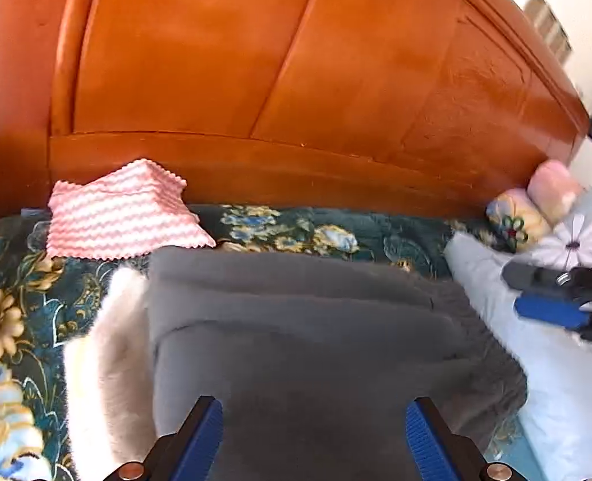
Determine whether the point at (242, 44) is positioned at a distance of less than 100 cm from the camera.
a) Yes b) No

a)

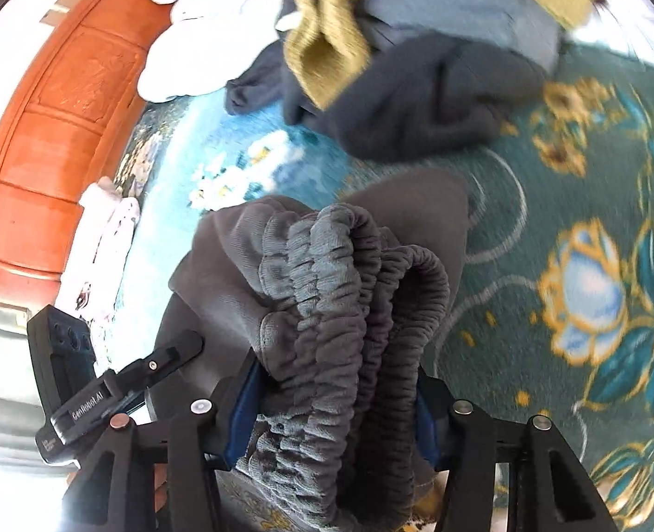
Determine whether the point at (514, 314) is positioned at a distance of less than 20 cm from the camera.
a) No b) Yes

b)

